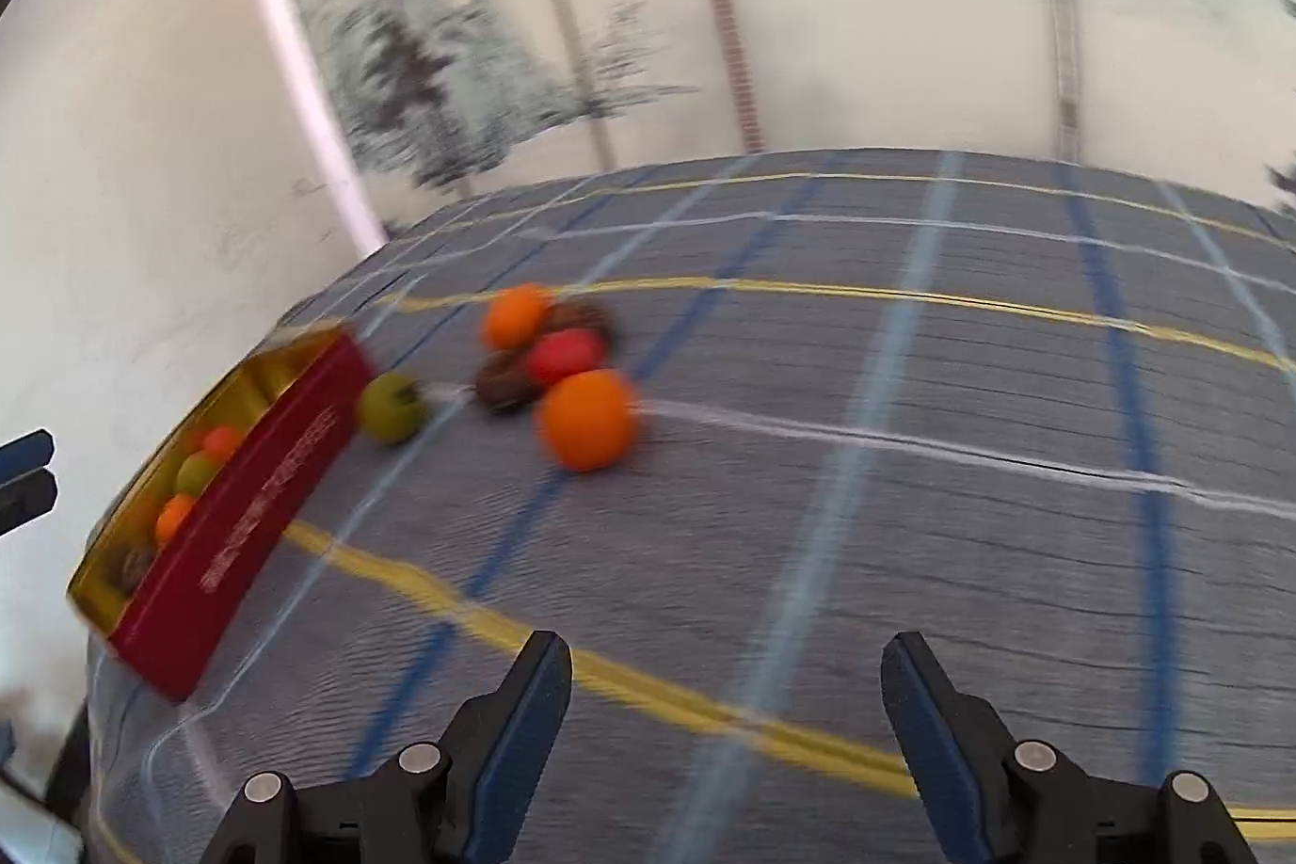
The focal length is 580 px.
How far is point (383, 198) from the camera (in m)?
1.42
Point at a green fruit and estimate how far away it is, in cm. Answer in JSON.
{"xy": [391, 409], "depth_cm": 24.7}
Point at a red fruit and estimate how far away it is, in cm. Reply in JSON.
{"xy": [574, 350], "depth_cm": 24.0}
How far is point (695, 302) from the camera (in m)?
0.29
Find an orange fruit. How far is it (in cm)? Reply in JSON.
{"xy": [584, 418], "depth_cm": 19.8}
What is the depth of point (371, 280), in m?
0.54
